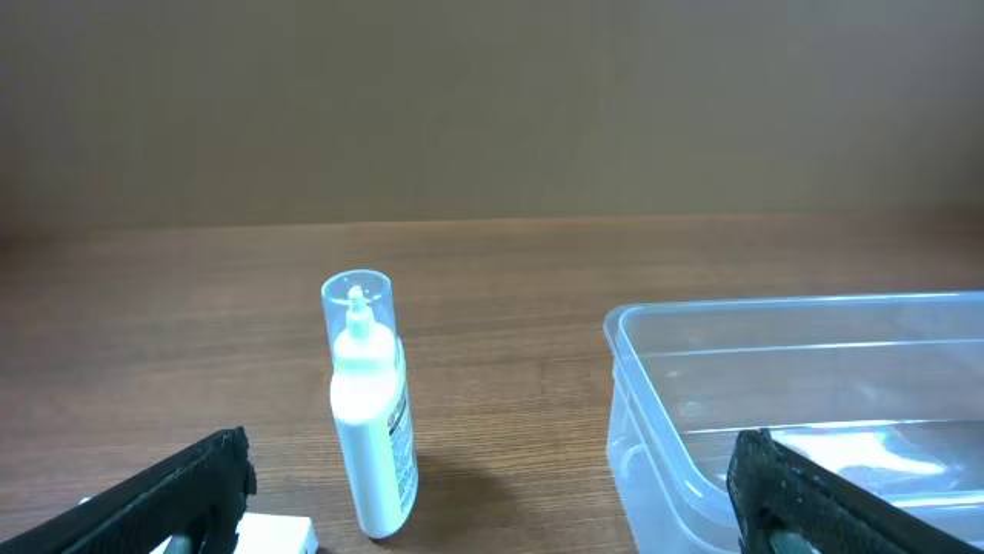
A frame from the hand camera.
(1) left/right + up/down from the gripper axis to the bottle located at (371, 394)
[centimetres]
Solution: 5 centimetres to the left and 6 centimetres down
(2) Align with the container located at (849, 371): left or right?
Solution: right
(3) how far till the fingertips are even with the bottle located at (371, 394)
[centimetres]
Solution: approx. 9 centimetres
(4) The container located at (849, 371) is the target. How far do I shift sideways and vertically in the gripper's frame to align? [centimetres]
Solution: 22 centimetres to the right and 11 centimetres down
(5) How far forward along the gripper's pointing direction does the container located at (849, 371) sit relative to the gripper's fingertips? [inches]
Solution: approx. 7 inches
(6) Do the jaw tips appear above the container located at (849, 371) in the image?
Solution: no
